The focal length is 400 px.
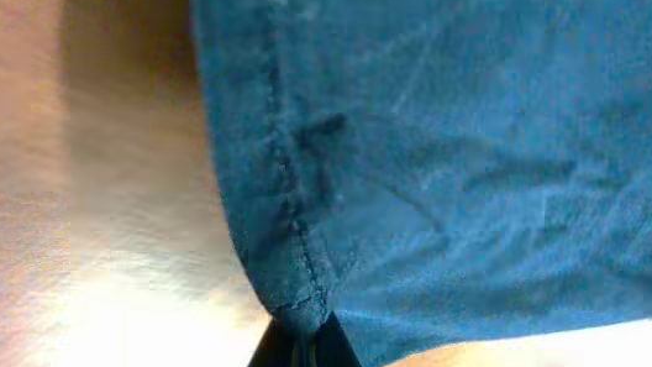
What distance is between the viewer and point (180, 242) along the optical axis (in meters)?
0.100

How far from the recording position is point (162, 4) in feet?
0.257

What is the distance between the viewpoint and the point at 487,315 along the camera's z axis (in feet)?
0.478

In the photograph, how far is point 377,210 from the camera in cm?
11.3

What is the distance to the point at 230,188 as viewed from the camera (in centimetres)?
9.9

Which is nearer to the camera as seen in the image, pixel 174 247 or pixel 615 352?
pixel 174 247

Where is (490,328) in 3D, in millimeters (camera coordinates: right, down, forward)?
(60, 53, 149)

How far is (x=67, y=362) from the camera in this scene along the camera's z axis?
10.4 centimetres

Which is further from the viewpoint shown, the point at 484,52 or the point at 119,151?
the point at 484,52

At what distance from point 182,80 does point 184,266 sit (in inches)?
1.87

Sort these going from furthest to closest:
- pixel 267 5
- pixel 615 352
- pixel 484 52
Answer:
pixel 615 352 > pixel 484 52 > pixel 267 5

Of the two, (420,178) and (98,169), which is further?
(420,178)

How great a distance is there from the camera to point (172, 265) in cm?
10.2

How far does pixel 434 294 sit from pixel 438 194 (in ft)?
0.120

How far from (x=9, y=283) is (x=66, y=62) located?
0.181ft

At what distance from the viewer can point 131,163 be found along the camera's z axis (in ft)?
0.292

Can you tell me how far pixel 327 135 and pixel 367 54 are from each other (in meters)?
0.022

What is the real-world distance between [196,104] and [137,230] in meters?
0.034

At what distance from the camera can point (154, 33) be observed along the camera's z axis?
0.080 m

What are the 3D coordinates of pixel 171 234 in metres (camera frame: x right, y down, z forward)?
(-0.039, 0.013, 0.098)

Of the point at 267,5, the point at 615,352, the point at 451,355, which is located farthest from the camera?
the point at 615,352

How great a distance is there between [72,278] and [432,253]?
0.100 m

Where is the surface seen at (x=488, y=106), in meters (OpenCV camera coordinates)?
(0.046, -0.022, 0.114)
